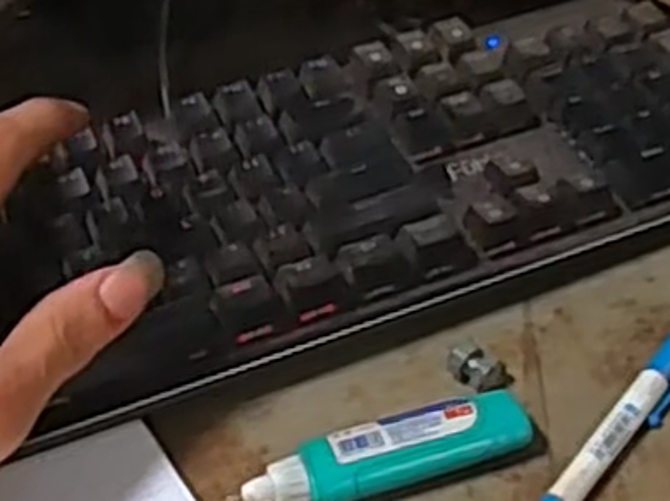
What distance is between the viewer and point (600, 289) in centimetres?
42.2

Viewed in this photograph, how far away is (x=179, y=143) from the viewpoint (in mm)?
438

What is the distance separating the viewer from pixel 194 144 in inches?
17.18

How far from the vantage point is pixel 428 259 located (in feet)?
1.328

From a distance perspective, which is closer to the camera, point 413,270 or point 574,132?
point 413,270

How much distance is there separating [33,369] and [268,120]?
0.164 meters

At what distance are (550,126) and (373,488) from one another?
0.183 m

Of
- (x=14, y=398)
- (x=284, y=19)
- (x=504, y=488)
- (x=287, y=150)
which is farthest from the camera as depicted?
(x=284, y=19)

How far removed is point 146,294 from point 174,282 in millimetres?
46

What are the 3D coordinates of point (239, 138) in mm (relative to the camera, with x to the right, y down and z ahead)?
(-37, -44, 440)

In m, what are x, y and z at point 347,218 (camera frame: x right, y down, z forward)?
(0.005, -0.012, 0.411)

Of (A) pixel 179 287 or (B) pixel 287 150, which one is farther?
(B) pixel 287 150

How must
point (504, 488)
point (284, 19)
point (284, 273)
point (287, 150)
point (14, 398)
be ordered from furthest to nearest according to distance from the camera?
point (284, 19), point (287, 150), point (284, 273), point (504, 488), point (14, 398)

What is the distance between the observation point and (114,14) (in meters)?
0.520

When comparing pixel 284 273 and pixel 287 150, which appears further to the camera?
pixel 287 150

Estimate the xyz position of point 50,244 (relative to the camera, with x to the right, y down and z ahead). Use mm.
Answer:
(-102, -2, 402)

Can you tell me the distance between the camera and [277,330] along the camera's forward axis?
391 millimetres

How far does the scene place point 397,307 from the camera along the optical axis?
404mm

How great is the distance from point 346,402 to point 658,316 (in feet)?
0.383

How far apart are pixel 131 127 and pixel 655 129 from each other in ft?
0.669

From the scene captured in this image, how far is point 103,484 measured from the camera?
1.175 feet

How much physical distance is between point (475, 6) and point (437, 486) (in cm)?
27.1

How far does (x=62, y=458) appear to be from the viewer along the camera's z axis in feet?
1.206
